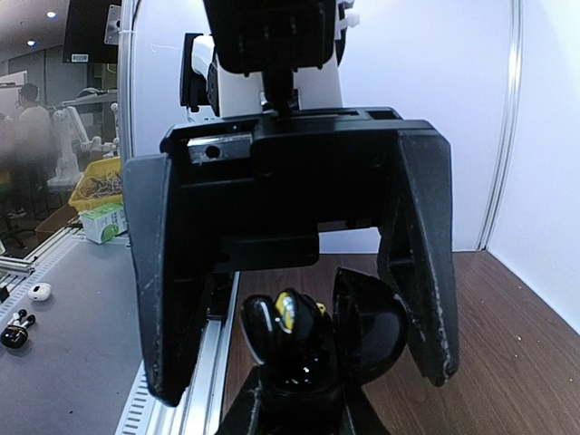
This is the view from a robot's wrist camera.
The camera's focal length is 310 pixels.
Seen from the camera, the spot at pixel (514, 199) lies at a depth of 71 centimetres.
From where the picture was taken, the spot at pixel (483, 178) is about 77 centimetres away.
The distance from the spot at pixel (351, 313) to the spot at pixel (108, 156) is 129 centimetres.
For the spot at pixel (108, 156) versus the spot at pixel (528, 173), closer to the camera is the spot at pixel (528, 173).
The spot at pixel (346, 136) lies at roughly 10 centimetres from the camera.
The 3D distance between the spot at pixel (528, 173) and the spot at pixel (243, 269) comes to 84 centimetres.
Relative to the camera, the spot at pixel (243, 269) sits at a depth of 14 centimetres.
